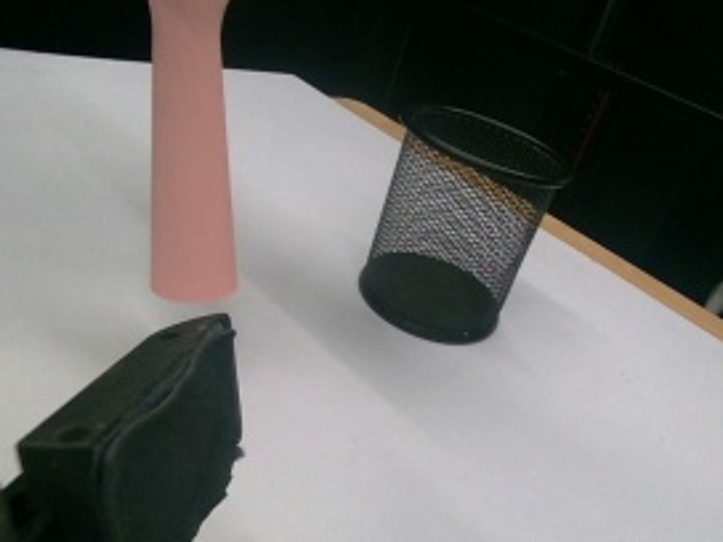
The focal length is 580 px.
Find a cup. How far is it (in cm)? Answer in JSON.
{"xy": [458, 224], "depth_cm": 27.0}
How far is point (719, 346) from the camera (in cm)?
41.0
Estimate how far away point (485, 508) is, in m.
0.221
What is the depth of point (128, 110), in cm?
41.8
